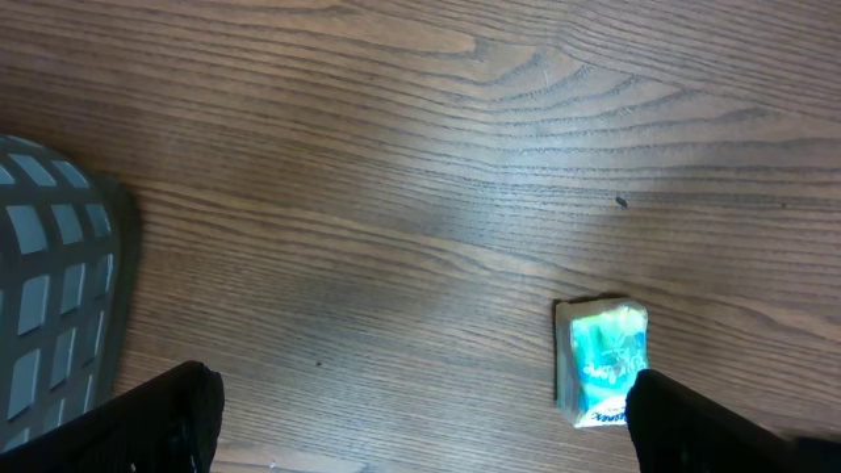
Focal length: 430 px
Query: The grey basket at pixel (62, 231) on the left side of the tool? (Y/N)
Result: Y
Query: Is the teal plastic packet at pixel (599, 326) positioned less than 0.4 m from the arm's fingertips? (Y/N)
Result: Y
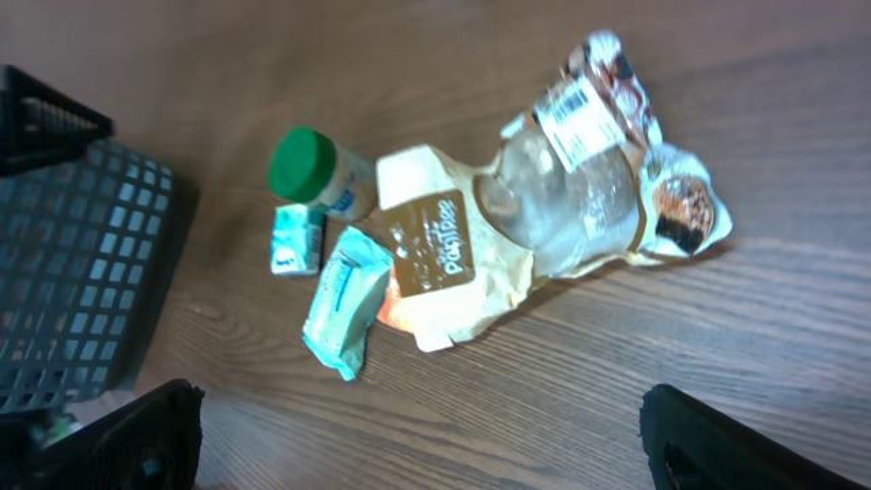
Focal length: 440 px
Query: The snack packet at pixel (349, 297) on the left side of the tool? (Y/N)
Result: Y
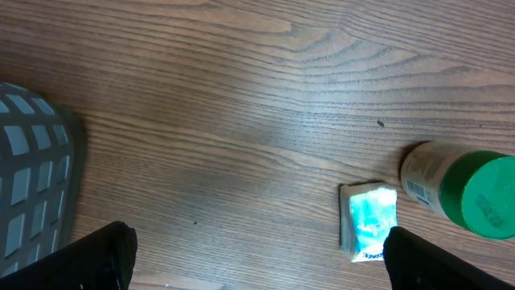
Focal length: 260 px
Query: The jar on the left side of the tool? (Y/N)
Result: N
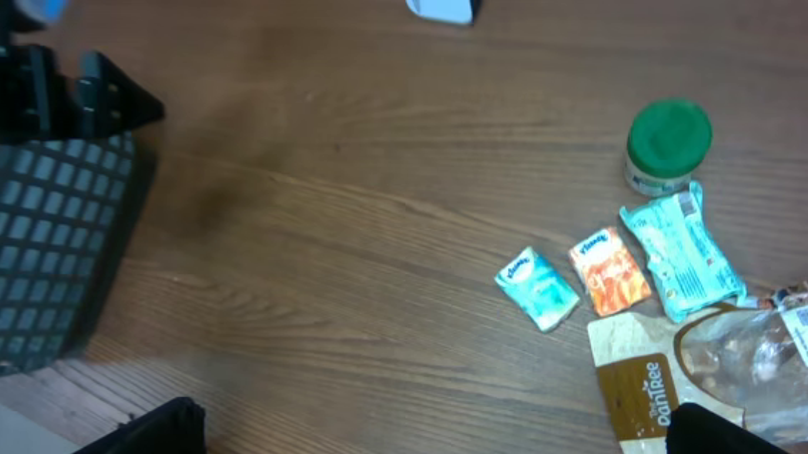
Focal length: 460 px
Query: The teal packet at pixel (697, 279) on the left side of the tool? (Y/N)
Result: N
